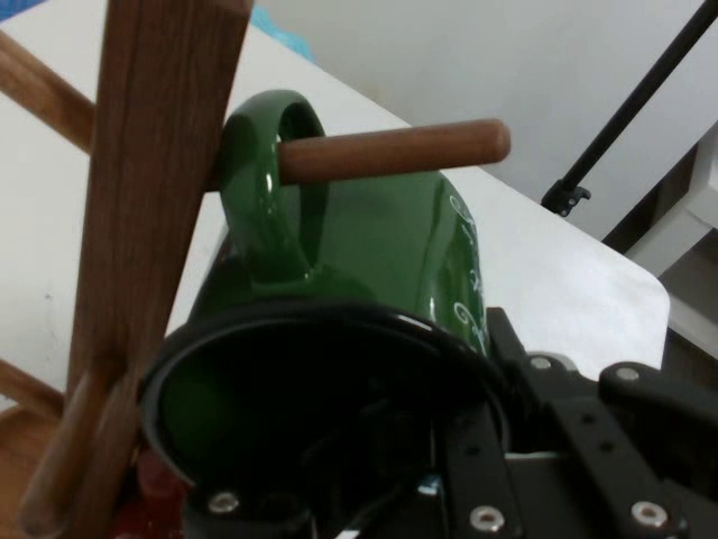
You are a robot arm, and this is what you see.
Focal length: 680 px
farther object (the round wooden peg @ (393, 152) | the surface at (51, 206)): the surface at (51, 206)
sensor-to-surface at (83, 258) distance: 6.6 inches
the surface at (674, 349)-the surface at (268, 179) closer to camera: the surface at (268, 179)
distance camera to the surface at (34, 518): 5.3 inches
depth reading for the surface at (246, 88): 23.1 inches
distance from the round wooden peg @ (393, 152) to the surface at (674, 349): 55.4 inches
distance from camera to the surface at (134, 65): 5.2 inches
